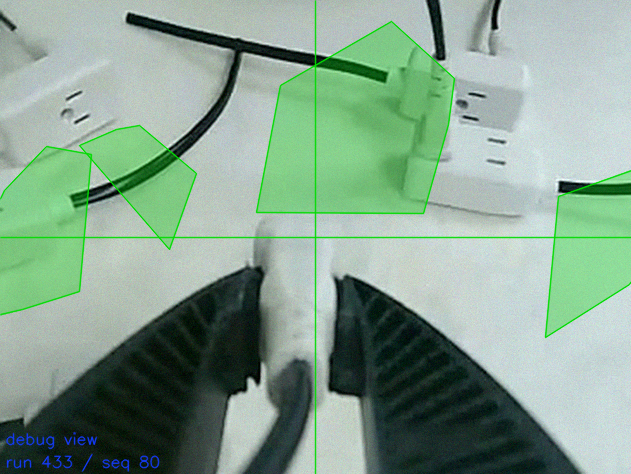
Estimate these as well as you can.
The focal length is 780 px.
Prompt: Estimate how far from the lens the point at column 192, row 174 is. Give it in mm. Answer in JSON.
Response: {"value_mm": 289}

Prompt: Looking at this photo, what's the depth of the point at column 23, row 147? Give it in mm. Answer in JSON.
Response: {"value_mm": 280}

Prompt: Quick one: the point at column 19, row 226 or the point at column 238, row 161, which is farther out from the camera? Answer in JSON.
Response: {"value": "point at column 238, row 161"}

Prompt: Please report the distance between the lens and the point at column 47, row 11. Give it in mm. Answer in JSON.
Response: {"value_mm": 351}

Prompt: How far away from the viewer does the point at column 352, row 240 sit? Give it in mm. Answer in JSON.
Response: {"value_mm": 274}

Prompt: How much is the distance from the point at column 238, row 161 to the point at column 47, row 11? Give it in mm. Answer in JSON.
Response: {"value_mm": 130}

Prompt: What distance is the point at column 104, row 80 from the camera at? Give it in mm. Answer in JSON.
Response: {"value_mm": 291}

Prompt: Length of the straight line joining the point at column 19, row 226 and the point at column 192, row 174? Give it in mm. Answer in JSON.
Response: {"value_mm": 65}

